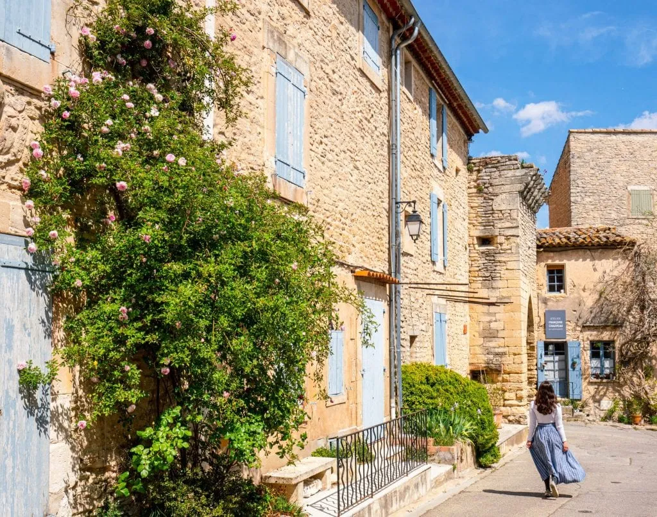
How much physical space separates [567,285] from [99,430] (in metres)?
19.0

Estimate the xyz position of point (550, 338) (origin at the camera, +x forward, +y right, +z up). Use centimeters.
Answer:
(2161, 683, -245)

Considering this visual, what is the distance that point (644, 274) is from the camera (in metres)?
21.1

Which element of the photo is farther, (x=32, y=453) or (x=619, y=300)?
(x=619, y=300)

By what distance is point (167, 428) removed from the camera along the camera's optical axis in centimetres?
485

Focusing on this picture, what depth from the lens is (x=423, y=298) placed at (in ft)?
44.6

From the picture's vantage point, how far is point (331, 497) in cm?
733

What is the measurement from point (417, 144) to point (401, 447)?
6770 mm

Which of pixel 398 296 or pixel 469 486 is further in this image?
pixel 398 296

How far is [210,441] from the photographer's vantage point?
5.51 metres

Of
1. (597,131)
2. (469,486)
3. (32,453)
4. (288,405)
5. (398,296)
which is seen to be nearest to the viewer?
(32,453)

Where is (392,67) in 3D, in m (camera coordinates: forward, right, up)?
(12.13, 1.11, 3.29)

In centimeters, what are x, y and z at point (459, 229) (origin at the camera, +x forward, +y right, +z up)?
(1720, 321, 70)

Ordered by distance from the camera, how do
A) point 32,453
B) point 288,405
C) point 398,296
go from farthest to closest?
1. point 398,296
2. point 288,405
3. point 32,453

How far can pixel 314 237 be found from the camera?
6207 millimetres

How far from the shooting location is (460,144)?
17.9 metres

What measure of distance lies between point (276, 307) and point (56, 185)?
1.70 m

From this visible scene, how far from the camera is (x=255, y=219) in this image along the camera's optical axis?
17.5 feet

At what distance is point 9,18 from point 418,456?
708cm

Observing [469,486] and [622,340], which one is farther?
[622,340]

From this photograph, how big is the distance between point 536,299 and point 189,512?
18.4 metres

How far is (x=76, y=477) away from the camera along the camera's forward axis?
488 cm

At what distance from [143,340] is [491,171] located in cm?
1473
